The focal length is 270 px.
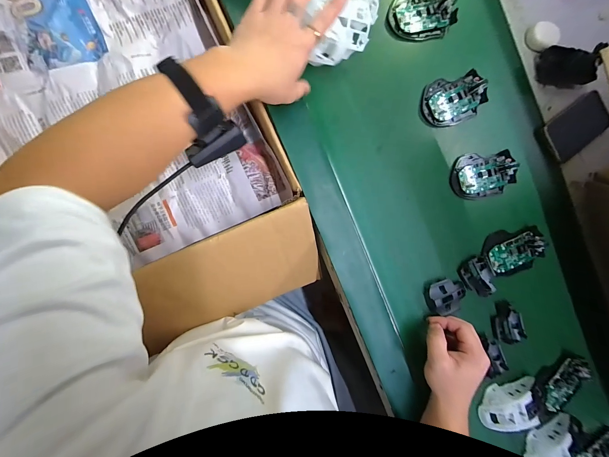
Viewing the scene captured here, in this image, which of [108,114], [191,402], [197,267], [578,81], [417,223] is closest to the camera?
[191,402]

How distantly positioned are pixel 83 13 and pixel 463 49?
1.879ft

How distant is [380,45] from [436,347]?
45.5cm

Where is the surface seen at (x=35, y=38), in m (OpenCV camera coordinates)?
(-0.350, -0.247, 0.355)

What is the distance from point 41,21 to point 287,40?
329mm

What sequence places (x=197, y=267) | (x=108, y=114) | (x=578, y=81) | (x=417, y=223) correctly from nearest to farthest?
(x=108, y=114)
(x=197, y=267)
(x=417, y=223)
(x=578, y=81)

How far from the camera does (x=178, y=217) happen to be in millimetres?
387

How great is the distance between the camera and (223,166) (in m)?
0.391

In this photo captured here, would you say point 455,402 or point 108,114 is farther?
point 455,402

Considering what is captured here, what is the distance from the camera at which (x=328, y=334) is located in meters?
0.559

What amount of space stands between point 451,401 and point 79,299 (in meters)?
0.429

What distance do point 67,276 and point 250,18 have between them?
1.002 ft

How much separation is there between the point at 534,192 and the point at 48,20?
75.6cm

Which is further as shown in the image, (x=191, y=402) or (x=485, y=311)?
(x=485, y=311)

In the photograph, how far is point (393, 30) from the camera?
42.4cm

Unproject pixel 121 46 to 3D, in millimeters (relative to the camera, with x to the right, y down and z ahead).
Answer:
(-252, -250, 375)

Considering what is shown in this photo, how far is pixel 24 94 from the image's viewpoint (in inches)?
13.98

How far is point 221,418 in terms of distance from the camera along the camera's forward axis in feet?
0.690

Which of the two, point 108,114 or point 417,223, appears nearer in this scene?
point 108,114

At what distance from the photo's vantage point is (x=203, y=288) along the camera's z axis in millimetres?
380

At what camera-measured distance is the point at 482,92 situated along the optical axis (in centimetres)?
43.3

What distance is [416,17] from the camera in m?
0.426

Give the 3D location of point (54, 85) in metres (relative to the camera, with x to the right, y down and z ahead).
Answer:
(-0.330, -0.188, 0.361)
